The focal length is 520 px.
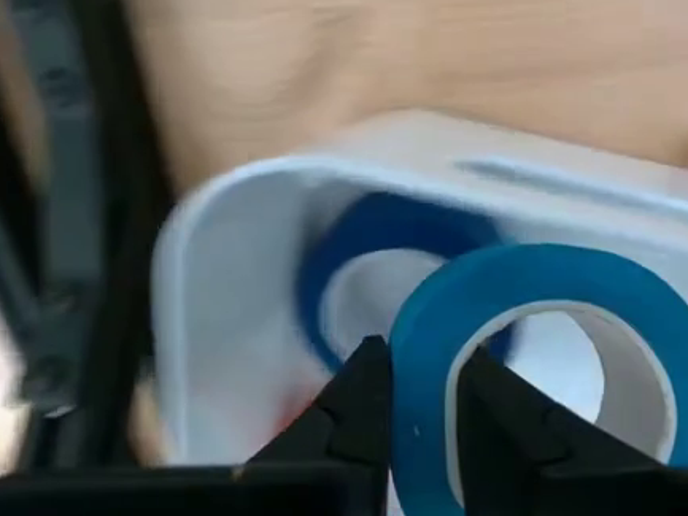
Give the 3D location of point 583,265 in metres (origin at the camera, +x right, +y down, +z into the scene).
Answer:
(0.043, 0.001, 0.090)

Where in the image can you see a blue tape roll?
[649,356]

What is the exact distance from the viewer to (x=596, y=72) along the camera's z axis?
127 mm

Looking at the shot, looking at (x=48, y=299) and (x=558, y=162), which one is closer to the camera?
(x=558, y=162)

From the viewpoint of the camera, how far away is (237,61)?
15.2 cm

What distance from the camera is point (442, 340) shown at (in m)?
0.090

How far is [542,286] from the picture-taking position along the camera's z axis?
0.090 meters

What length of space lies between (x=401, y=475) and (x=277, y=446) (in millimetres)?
32

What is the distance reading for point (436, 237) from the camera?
0.454ft

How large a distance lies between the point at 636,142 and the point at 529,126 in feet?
0.090

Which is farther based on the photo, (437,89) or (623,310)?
(437,89)

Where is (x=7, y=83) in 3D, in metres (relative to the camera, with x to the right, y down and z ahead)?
(-0.111, -0.058, 0.175)

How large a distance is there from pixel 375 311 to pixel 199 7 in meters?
0.102

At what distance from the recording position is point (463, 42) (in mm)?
133

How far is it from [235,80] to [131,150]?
3.7 cm

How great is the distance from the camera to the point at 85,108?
145mm

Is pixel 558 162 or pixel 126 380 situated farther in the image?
pixel 126 380

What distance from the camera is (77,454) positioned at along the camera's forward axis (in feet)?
0.462
